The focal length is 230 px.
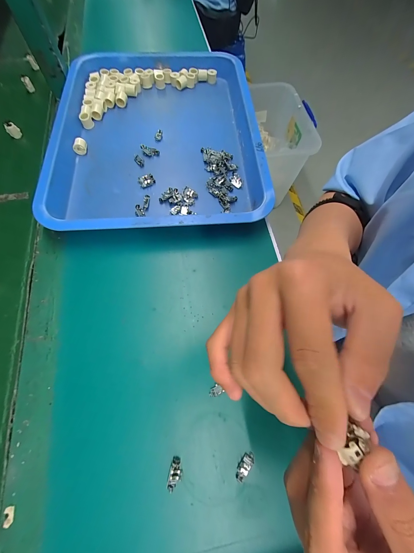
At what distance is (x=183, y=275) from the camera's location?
32.4 cm

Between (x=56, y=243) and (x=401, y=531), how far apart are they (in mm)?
419

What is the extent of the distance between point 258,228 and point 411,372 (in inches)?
9.51

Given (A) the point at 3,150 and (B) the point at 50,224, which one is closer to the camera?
(B) the point at 50,224

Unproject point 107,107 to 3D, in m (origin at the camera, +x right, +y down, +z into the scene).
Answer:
(-0.195, -0.330, 0.452)

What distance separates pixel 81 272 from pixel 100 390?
6.01 inches

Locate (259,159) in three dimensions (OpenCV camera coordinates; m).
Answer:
(0.084, -0.188, 0.371)

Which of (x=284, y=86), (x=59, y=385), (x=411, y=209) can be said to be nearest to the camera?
(x=411, y=209)

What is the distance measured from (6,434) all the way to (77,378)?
0.085m

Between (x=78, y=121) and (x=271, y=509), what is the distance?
24.47 inches

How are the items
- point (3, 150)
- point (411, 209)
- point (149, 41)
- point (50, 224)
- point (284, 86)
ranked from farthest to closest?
point (284, 86)
point (149, 41)
point (3, 150)
point (50, 224)
point (411, 209)

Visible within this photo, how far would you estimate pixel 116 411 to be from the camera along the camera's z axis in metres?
0.257

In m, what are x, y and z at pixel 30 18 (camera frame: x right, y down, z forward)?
(-0.277, -0.405, 0.363)

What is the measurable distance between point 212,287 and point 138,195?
192 millimetres

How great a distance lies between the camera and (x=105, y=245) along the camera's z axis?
1.047 ft

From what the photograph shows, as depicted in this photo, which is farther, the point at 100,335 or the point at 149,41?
the point at 149,41

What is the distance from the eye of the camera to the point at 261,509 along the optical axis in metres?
0.227

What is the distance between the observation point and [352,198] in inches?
11.61

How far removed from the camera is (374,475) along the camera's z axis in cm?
10.8

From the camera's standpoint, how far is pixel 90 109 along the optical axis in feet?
1.413

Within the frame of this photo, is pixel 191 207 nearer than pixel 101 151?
Yes

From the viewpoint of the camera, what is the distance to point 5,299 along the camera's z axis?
1.014 feet

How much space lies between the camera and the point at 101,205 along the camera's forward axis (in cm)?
36.9
